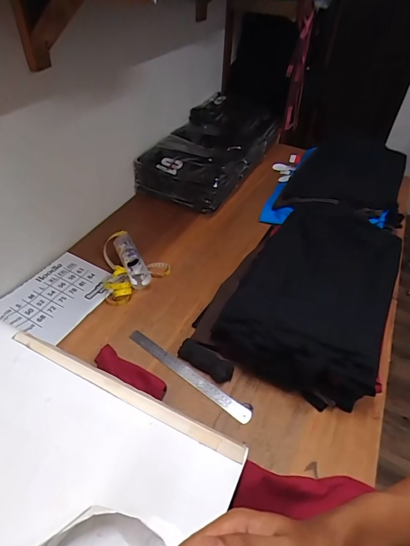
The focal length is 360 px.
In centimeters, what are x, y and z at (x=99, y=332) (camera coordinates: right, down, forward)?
(-24.8, 13.9, 85.2)

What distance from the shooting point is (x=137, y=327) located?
89.0cm

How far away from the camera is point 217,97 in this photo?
59.50 inches

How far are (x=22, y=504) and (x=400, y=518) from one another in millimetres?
435

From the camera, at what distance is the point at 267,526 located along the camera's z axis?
0.260m

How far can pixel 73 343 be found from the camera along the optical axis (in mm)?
808

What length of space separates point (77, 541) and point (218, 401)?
370 millimetres

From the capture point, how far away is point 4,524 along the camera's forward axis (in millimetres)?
446

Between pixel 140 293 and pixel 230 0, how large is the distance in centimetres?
110.2

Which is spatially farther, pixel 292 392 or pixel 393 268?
pixel 393 268

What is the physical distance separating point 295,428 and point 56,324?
587 mm

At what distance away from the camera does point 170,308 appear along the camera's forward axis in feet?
3.058

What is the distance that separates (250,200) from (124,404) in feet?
2.918

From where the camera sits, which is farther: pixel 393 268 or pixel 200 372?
pixel 393 268

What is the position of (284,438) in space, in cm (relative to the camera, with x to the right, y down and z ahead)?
(15.6, 32.4, 71.0)

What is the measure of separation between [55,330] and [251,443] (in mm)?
508

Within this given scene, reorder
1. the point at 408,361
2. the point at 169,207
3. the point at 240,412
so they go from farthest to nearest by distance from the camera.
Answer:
the point at 408,361, the point at 169,207, the point at 240,412

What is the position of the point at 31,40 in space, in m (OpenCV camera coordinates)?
(-0.338, -0.453, 0.708)

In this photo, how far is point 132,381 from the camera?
0.761 m

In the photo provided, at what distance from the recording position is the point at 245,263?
991mm

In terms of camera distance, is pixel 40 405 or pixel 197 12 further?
pixel 197 12

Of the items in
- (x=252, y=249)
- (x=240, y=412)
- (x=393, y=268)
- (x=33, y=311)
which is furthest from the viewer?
(x=252, y=249)

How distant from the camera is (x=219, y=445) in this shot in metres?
0.533
